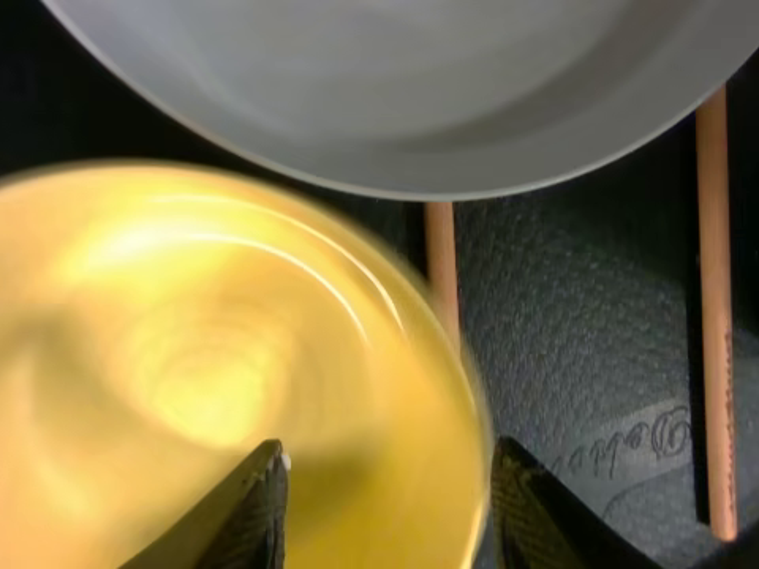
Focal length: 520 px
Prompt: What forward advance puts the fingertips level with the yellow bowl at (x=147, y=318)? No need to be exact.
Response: 0.04 meters more.

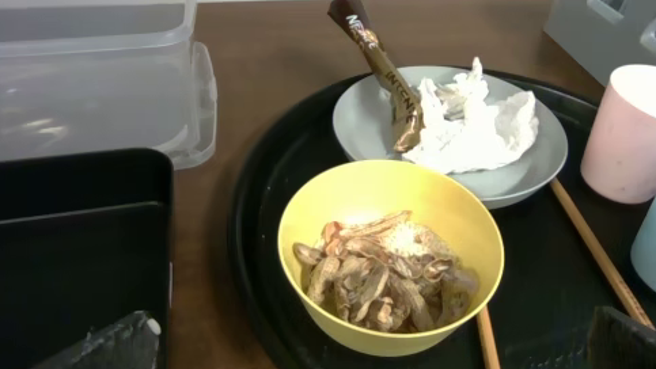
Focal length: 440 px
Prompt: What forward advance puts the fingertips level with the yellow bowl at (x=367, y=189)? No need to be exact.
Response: 0.18 meters more.

